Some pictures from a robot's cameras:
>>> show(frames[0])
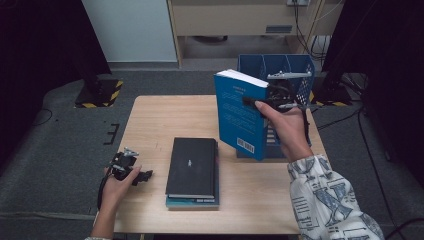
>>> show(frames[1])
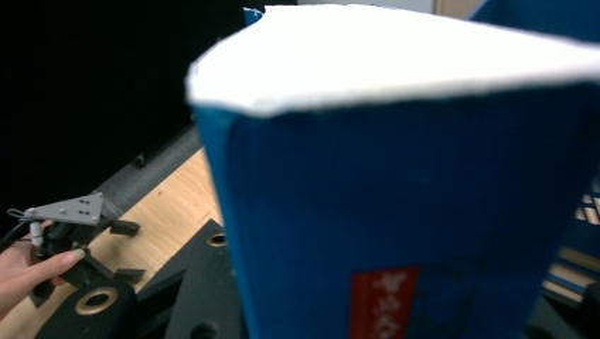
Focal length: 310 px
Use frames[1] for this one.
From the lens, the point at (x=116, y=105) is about 1.32 m away.
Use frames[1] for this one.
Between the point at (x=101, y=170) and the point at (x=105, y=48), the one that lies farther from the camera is the point at (x=101, y=170).
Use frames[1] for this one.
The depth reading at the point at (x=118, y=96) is 1.30 m.
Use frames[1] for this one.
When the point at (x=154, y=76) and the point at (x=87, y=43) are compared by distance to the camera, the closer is the point at (x=87, y=43).
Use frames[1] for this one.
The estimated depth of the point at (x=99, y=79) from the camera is 1.20 m.
